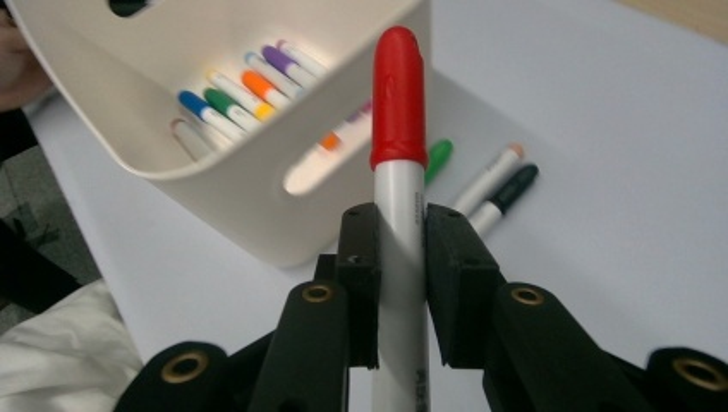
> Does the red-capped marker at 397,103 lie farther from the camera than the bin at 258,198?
nope
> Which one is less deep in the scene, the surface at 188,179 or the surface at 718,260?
the surface at 188,179
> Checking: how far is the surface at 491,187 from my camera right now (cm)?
roughly 27.2 centimeters
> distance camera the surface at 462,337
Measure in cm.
roughly 7.4 centimeters
